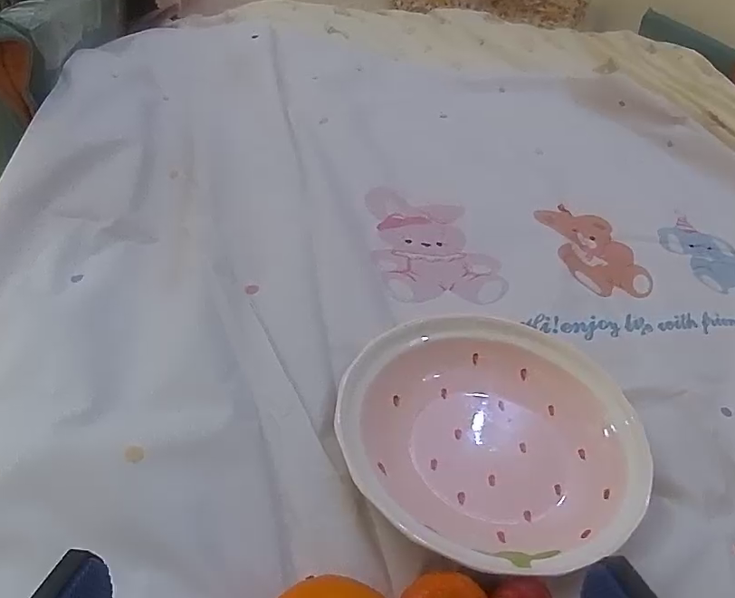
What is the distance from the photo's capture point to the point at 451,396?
363mm

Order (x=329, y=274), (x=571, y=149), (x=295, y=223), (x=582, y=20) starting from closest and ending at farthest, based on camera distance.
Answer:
(x=329, y=274) < (x=295, y=223) < (x=571, y=149) < (x=582, y=20)

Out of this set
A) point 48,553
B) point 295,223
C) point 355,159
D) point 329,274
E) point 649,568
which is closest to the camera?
point 48,553

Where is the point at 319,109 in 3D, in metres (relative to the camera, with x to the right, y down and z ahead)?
(-0.054, -0.228, 0.639)

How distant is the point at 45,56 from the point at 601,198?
0.590m

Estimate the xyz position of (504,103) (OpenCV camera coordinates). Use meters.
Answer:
(0.208, -0.304, 0.803)

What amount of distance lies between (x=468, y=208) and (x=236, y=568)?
40.4cm

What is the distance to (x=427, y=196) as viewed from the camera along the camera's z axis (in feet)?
1.784

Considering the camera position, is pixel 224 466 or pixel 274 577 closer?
pixel 274 577

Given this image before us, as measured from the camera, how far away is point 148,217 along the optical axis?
442 millimetres

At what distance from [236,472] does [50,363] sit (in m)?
0.142

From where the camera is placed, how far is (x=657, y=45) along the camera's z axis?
1.191m

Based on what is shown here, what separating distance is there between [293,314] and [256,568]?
0.623 ft

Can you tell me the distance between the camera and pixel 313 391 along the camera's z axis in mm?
333

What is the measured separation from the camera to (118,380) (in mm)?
300

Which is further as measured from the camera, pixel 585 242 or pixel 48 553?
pixel 585 242

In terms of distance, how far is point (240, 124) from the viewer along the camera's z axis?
0.583 m

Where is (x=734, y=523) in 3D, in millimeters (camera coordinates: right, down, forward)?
(244, 133, 285)

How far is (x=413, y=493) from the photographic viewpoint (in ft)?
0.959

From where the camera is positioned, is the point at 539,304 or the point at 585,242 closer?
the point at 539,304

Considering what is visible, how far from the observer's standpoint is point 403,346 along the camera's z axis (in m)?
0.367

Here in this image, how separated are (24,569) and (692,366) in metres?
0.479

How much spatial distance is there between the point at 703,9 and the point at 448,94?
44.28 inches
